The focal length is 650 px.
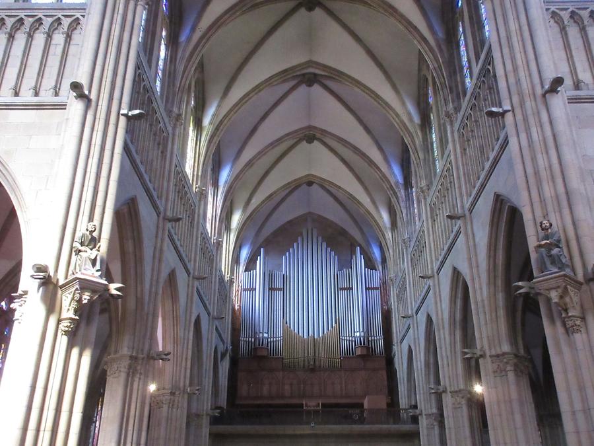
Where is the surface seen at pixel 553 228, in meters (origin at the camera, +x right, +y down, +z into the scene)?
(4.19, 0.09, 10.68)

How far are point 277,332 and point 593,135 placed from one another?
22261 mm

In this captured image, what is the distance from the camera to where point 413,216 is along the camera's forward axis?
25.8m

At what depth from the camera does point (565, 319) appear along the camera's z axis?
32.9ft

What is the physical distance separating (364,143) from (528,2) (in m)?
14.6

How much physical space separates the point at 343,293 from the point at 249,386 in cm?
673

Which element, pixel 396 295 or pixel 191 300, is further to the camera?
pixel 396 295

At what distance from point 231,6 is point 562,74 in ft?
35.2

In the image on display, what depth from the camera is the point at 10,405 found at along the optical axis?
951 centimetres

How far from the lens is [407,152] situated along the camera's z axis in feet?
87.2

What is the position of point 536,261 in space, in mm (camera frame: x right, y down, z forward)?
(3886, 620, 10578)

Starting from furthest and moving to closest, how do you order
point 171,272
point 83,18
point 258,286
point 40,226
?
point 258,286 > point 171,272 > point 83,18 > point 40,226

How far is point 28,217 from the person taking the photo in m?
11.5

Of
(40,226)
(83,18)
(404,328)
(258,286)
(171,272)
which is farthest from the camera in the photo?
(258,286)

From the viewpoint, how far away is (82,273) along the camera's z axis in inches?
405

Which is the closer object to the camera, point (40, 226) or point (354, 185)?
point (40, 226)

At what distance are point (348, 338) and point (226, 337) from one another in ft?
20.6

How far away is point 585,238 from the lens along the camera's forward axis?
34.2ft

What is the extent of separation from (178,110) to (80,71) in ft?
19.8

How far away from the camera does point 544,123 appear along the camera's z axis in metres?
11.7

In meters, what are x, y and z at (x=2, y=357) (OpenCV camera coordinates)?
(-8.63, 3.93, 19.17)

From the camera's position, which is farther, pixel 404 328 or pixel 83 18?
pixel 404 328

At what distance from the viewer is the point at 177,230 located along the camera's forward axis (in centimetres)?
1900
